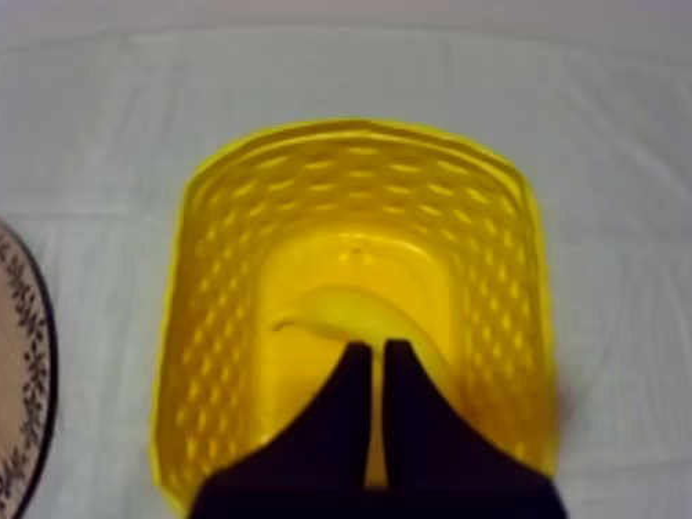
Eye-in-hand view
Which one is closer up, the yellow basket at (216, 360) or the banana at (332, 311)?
yellow basket

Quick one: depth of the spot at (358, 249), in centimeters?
36

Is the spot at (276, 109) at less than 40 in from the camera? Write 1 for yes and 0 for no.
1

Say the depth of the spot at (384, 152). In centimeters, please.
29

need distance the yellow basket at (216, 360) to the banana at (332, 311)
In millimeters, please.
86

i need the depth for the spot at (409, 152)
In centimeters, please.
29

